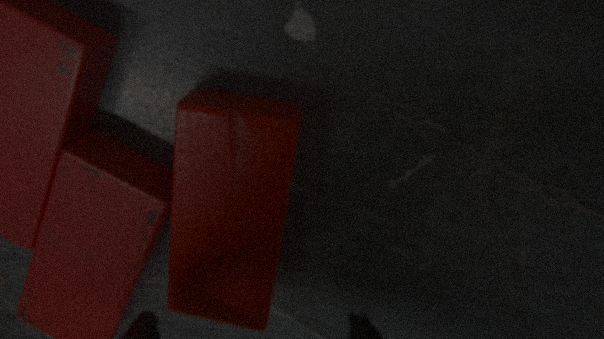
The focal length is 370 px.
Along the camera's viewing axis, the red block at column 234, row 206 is 4 inches out.
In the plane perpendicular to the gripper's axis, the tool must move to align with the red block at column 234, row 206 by 0 inches left and 1 inch up.
